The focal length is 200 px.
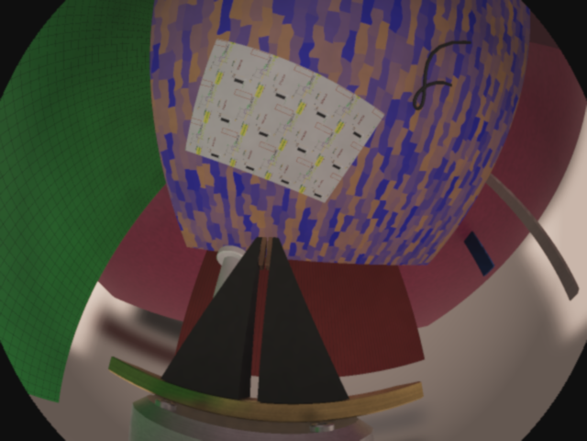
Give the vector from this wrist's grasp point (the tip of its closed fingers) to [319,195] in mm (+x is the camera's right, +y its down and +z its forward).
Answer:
(64, -59, 298)

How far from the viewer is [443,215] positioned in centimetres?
41.4

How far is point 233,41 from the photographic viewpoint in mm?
199

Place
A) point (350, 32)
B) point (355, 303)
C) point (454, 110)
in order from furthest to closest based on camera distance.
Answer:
1. point (355, 303)
2. point (454, 110)
3. point (350, 32)

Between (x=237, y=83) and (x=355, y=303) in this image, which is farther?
(x=355, y=303)

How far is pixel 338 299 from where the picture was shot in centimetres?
62.3

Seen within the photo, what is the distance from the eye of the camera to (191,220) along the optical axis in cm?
43.6

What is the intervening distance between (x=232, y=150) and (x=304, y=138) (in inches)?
5.02

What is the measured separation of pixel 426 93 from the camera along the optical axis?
0.769ft

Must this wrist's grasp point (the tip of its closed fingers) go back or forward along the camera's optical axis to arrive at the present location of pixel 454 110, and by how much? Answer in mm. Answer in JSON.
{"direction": "forward", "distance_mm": 154}

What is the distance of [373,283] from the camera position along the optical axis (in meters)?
0.686

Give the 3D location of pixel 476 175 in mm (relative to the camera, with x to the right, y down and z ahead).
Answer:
(450, -109, 327)

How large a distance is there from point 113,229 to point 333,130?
2.209 feet

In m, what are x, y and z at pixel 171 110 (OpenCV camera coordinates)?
(-0.215, -0.194, 0.265)

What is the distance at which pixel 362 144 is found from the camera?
0.313 metres

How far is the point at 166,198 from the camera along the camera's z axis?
1.441 meters

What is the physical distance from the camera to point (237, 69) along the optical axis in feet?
0.756

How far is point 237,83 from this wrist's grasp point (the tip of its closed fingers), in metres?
0.281

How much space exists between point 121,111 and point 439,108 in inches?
32.04

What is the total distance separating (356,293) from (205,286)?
524 mm

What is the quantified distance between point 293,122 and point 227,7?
229 mm

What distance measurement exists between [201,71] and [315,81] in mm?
183

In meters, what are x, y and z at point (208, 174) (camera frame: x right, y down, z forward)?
(-0.167, -0.091, 0.355)

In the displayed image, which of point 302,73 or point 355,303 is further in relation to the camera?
point 355,303

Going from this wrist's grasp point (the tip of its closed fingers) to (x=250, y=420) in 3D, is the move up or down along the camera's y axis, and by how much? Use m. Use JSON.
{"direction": "down", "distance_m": 0.041}

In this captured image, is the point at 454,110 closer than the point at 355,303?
Yes

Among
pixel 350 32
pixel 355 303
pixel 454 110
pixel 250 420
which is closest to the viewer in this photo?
pixel 250 420
